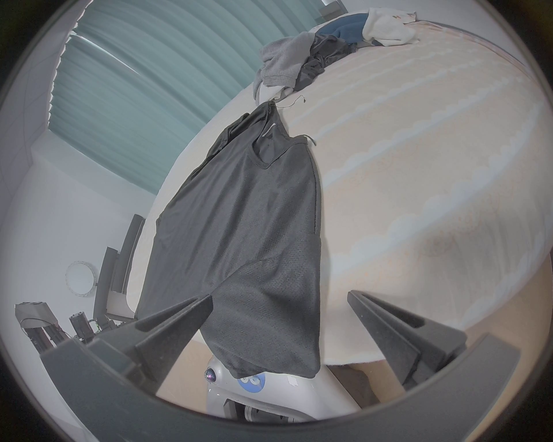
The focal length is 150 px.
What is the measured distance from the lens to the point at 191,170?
1.692 ft

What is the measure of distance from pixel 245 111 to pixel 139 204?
2.545m

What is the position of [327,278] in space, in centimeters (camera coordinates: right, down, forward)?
(3.7, 4.2, 10.2)

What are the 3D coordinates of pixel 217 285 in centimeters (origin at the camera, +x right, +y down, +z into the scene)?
(-7.0, 7.8, 16.5)

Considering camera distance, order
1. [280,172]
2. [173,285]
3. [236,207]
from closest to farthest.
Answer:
[280,172]
[236,207]
[173,285]

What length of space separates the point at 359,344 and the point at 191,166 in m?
0.709

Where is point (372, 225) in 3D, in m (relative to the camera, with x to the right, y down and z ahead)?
(0.070, 0.003, 0.097)

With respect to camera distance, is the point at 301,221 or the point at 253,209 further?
the point at 253,209

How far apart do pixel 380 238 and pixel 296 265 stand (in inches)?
2.58

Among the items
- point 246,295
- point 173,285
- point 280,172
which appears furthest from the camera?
point 173,285

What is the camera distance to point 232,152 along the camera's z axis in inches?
12.00

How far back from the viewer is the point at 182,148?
1619 millimetres

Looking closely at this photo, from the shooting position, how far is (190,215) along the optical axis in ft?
1.018

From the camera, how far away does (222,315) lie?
13.0cm

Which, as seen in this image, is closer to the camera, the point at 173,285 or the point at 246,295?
the point at 246,295

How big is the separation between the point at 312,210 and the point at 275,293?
7.6 centimetres

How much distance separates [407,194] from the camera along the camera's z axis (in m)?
0.088

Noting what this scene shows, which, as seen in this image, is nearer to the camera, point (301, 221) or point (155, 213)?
point (301, 221)

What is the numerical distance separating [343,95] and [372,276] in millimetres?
255

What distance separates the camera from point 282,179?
174 mm

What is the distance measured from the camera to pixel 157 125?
4.153ft

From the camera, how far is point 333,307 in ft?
0.298

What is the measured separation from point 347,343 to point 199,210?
311 mm
